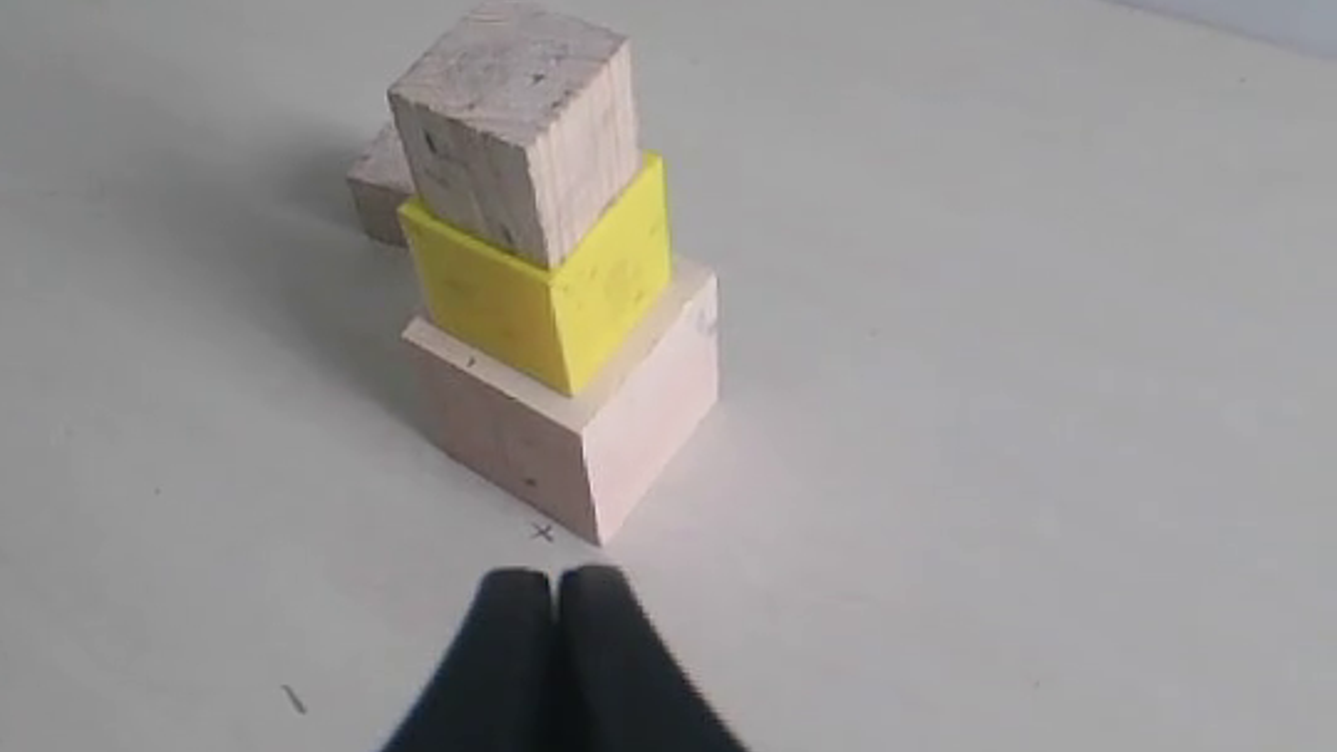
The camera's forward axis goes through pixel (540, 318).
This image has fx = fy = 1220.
Prompt: Tell me the coordinates of the tower in the camera's frame of reference, where the axes are x forward, y left, z up, in centimeters.
Response: [36.1, -0.5, 0.8]

